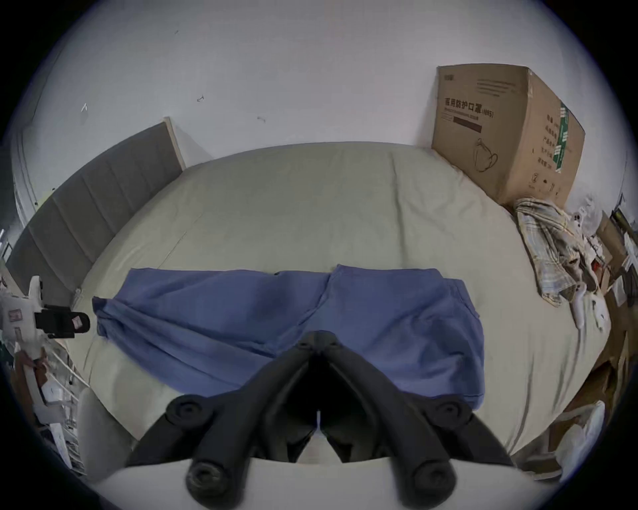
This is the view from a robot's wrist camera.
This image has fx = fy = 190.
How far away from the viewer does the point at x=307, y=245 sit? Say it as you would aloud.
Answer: thirteen inches
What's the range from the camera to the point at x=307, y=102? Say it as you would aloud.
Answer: twenty-nine inches
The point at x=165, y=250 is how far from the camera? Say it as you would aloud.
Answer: fourteen inches
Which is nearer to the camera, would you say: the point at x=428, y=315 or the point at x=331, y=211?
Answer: the point at x=428, y=315
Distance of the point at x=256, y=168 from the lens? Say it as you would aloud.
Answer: twenty-six inches
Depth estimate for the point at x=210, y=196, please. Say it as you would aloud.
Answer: twenty-one inches
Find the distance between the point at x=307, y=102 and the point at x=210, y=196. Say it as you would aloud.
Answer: twenty-six inches
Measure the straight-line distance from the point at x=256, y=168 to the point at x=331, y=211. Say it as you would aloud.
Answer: seventeen inches
